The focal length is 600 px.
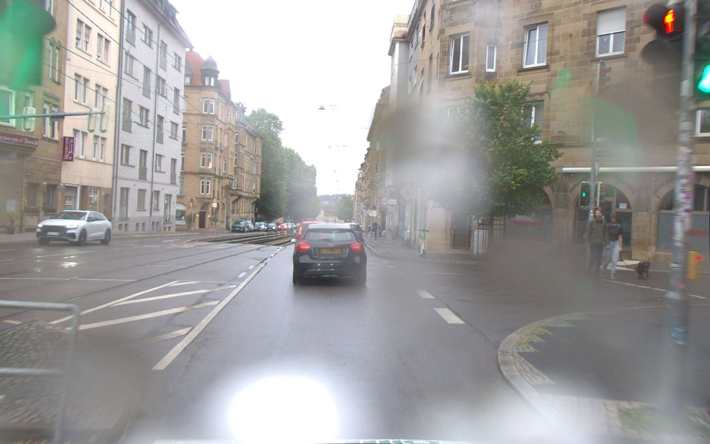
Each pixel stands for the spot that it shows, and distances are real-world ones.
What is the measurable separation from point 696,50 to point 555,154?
20.2 meters

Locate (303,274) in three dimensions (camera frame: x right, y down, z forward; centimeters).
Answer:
(-129, 121, 1357)

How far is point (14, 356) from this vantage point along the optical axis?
5691 mm

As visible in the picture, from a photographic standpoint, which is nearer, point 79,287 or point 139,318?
point 139,318

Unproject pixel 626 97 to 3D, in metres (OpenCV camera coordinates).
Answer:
(11.15, -4.83, 25.01)

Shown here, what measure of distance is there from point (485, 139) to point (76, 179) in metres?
29.7

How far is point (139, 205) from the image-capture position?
2098 inches

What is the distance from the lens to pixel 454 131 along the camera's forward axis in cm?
2368

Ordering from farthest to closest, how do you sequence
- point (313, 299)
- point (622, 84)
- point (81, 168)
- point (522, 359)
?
point (81, 168)
point (622, 84)
point (313, 299)
point (522, 359)

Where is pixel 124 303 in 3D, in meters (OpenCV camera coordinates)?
(-4.03, 1.39, 10.19)

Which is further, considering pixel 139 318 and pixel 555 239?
pixel 555 239

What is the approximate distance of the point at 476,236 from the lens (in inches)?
1170

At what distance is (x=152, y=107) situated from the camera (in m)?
55.0

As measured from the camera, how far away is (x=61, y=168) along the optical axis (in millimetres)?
38426

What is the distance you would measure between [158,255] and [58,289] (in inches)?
437

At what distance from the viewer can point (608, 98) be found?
2569 centimetres

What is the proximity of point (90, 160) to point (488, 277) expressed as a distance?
3560cm

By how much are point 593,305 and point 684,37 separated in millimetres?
6497

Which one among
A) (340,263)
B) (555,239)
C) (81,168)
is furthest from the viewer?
(81,168)

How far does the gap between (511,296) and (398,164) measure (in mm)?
36900

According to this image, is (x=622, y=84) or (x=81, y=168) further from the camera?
(x=81, y=168)

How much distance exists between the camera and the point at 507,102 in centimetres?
2391

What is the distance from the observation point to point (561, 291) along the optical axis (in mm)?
12223
